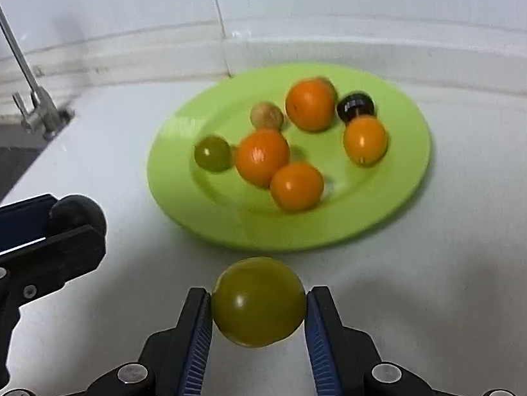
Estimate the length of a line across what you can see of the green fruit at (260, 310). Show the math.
Physical size ~ 2.7 cm
Endpoints: (241, 260), (273, 342)
Apparent size = sqrt((273 - 241)**2 + (342 - 260)**2) = 88 px
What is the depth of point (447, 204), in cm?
24.7
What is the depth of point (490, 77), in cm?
32.0
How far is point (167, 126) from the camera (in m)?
0.335
